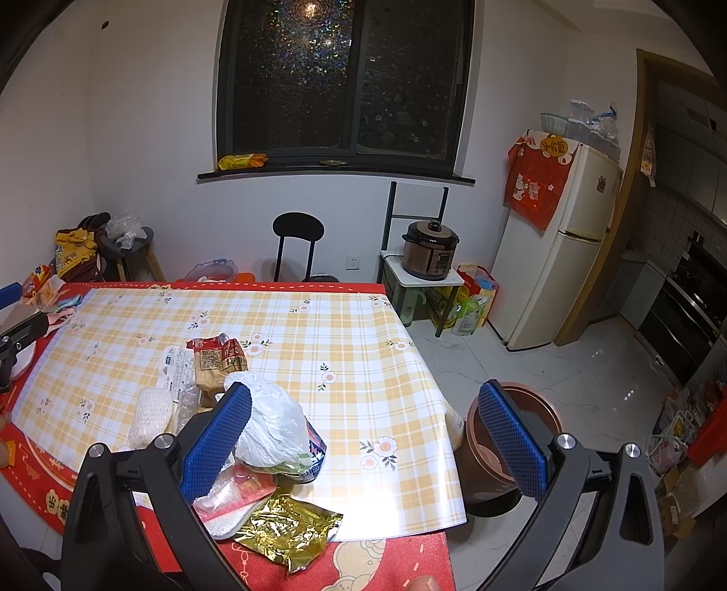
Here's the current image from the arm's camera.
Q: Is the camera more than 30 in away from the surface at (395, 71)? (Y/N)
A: Y
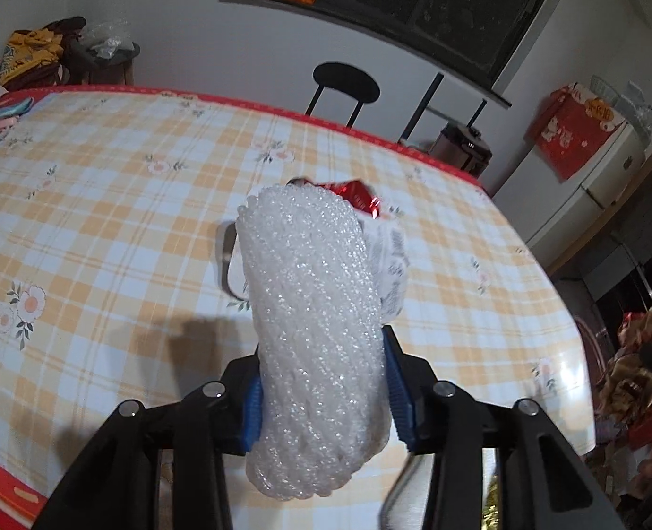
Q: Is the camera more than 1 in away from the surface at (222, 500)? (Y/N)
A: Y
